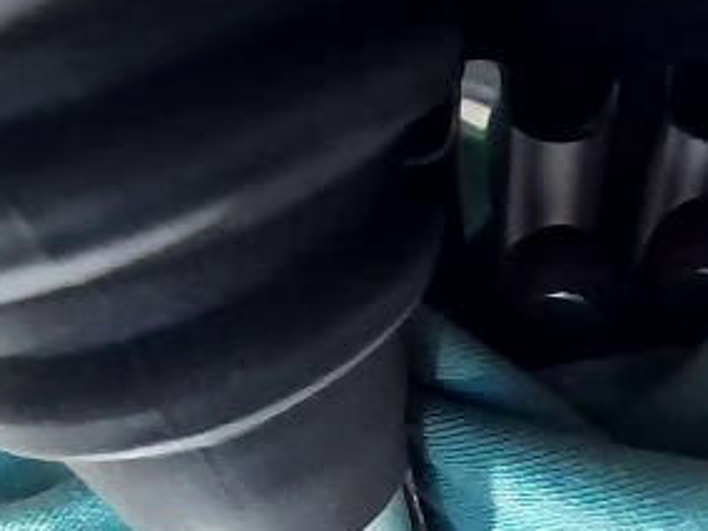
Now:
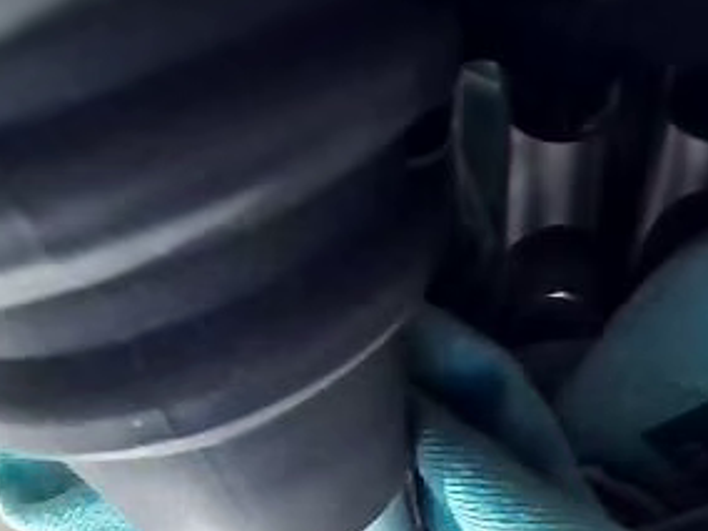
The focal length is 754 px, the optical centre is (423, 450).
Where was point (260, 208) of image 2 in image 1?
on the gripper
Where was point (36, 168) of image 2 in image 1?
on the gripper
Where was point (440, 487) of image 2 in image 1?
moved
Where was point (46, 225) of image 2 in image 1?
on the gripper
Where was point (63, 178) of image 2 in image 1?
on the gripper
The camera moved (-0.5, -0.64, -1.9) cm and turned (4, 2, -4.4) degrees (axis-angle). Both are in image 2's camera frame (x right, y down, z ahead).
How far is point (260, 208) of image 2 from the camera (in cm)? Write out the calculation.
In image 1: it moves with the camera, so can't triangulate
Depth by eye ≈ 5.3 cm
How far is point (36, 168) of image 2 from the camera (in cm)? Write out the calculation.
In image 1: it moves with the camera, so can't triangulate
Depth by eye ≈ 4.7 cm
